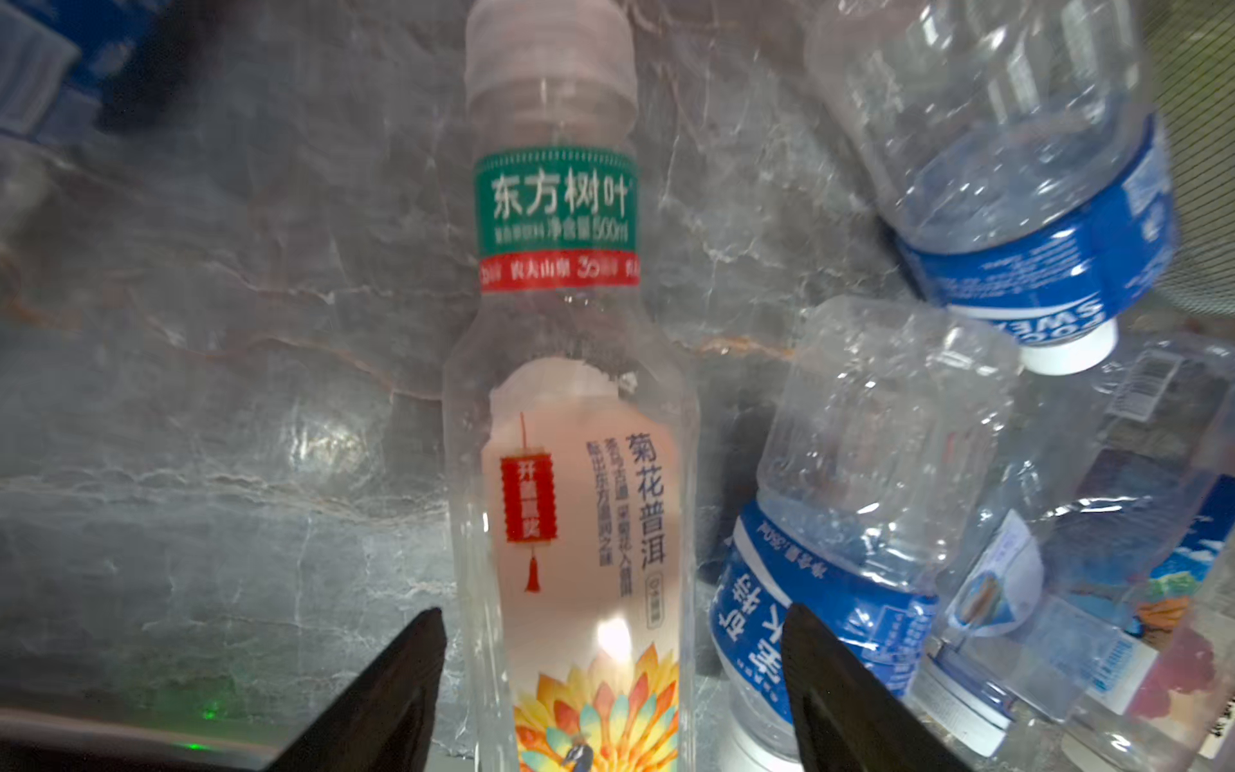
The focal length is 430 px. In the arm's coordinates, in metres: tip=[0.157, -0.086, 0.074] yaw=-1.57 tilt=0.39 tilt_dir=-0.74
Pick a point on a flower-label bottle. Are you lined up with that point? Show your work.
Flower-label bottle: at (576, 536)
Spot straight below the gripper: (613, 627)
Gap right in the picture ≈ -0.008 m
Gap up in the picture ≈ 0.022 m
Picture right, in the arm's axes = (cos(yaw), sin(yaw)) = (cos(-1.57), sin(-1.57)) = (0.001, -1.000)
Picture up, in the arm's axes = (-sin(yaw), cos(yaw)) = (1.000, 0.001)
Move = gap right * picture right + gap up * picture up = -0.008 * (0.001, -1.000) + 0.022 * (1.000, 0.001) = (0.022, 0.008) m
Goal = tip + move = (0.157, -0.086) + (0.022, 0.008) = (0.179, -0.078) m
Length of the move = sqrt(0.022^2 + 0.008^2) = 0.023 m
Lined up (within 0.02 m)? 0.023 >= 0.02, so no
